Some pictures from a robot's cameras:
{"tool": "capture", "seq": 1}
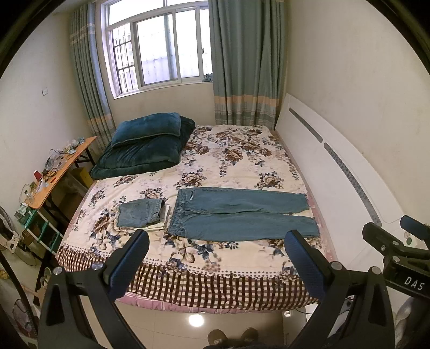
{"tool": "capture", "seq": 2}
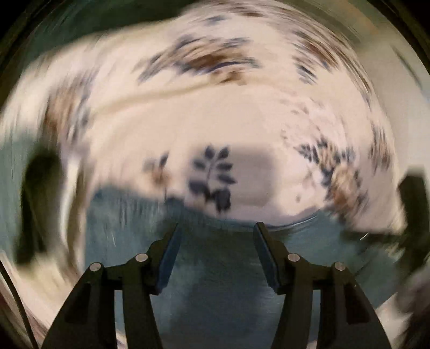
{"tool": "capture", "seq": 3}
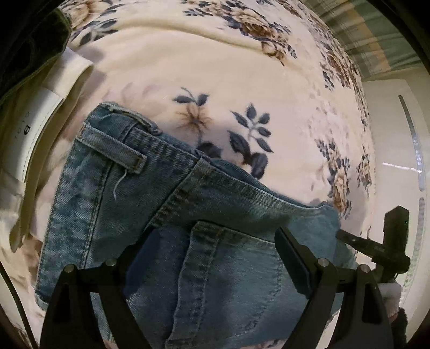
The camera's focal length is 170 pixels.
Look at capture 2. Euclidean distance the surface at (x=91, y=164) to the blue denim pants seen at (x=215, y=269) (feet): 0.7
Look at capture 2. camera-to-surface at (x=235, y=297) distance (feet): 0.6
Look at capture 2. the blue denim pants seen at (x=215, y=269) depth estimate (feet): 0.6
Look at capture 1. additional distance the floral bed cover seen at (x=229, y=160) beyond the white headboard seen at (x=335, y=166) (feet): 1.7
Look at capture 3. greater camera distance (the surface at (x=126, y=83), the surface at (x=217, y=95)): surface at (x=217, y=95)
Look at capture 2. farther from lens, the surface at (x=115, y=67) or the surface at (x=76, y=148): surface at (x=115, y=67)
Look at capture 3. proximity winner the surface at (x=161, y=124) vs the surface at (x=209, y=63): surface at (x=161, y=124)
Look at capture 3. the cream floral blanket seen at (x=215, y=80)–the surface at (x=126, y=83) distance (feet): 0.3
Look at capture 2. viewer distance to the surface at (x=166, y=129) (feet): 0.7
